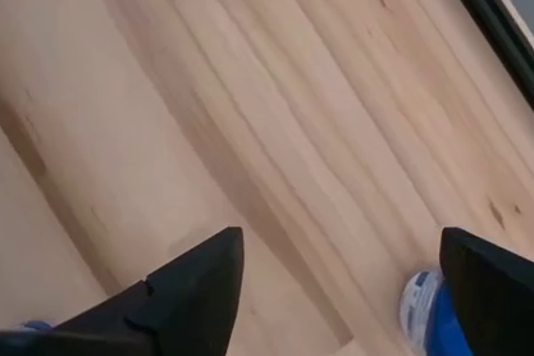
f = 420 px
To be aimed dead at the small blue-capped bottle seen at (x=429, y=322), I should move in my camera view down.
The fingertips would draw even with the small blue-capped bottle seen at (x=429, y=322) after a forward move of 140 millimeters.
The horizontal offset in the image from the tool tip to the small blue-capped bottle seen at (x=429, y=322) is 73 millimeters to the right.
